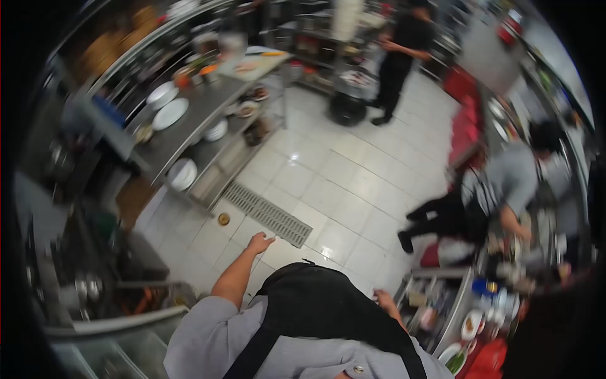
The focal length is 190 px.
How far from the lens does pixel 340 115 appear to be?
1683 mm

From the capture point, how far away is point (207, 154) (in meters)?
1.193

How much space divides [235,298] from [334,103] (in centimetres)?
162.8

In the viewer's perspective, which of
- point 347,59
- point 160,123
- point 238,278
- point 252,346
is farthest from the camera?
point 347,59

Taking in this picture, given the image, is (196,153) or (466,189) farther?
(196,153)

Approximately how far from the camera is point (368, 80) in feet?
4.426

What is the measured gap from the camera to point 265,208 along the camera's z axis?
1.575 metres

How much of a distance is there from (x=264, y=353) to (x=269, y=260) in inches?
50.07

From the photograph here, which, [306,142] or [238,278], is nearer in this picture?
[238,278]

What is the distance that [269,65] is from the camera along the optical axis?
36.19 inches

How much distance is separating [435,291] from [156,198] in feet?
7.535

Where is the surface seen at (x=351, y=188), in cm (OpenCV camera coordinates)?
(38.8, -10.1, 167.1)

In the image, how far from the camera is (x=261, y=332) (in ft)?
0.611

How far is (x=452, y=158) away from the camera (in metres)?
1.564

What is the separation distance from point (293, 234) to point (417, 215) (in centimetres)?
107.5

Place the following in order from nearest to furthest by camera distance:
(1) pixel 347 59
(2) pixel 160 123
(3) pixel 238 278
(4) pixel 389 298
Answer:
(3) pixel 238 278, (4) pixel 389 298, (2) pixel 160 123, (1) pixel 347 59

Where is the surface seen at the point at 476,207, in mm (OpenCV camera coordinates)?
(883, 41, 714)

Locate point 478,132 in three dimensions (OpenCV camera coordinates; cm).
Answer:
(146.7, -57.2, 109.0)

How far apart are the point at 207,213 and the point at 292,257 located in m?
0.757

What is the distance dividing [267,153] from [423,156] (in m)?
1.612

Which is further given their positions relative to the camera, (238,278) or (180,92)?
(180,92)

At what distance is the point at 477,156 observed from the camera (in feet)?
3.384

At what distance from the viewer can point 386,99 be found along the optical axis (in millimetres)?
1505
